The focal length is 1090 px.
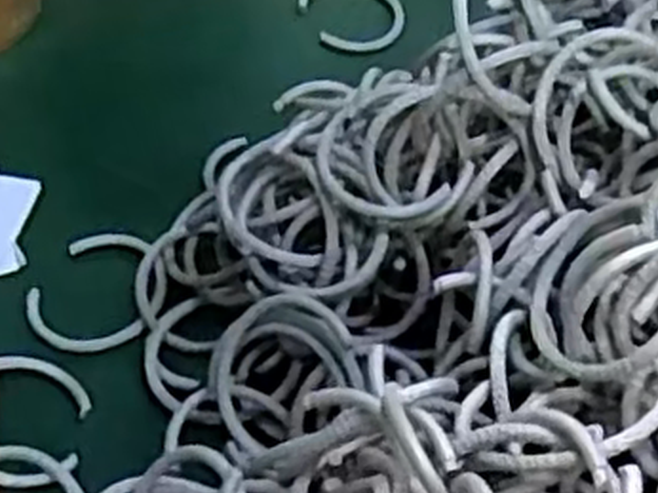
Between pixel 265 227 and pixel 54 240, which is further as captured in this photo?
pixel 54 240

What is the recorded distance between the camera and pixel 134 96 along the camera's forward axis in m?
0.564

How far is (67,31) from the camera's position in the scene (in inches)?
23.55

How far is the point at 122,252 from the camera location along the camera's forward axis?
1.634ft

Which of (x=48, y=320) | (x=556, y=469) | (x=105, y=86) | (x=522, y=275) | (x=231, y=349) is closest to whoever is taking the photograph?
(x=556, y=469)

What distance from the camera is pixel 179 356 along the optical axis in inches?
17.94

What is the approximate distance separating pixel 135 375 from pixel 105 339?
0.022 meters

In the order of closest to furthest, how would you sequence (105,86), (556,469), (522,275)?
(556,469), (522,275), (105,86)

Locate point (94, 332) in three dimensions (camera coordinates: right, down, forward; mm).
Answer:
(-100, 36, 467)

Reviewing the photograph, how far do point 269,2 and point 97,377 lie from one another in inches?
10.66

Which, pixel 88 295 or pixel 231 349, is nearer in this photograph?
pixel 231 349

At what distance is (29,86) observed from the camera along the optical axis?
0.568 metres

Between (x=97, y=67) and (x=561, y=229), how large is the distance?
309mm

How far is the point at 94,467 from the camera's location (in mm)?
418

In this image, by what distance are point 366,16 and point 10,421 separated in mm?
313

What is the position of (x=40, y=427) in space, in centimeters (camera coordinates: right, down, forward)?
(-11.3, 7.1, 42.9)

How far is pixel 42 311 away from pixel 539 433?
0.819ft

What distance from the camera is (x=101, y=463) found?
0.420m

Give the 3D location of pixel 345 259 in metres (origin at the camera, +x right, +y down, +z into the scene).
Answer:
(0.006, 0.005, 0.414)

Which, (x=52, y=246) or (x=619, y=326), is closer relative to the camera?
(x=619, y=326)

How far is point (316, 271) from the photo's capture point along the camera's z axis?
0.417 metres

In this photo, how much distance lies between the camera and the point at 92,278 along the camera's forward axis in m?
0.487

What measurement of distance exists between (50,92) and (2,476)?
23.4cm
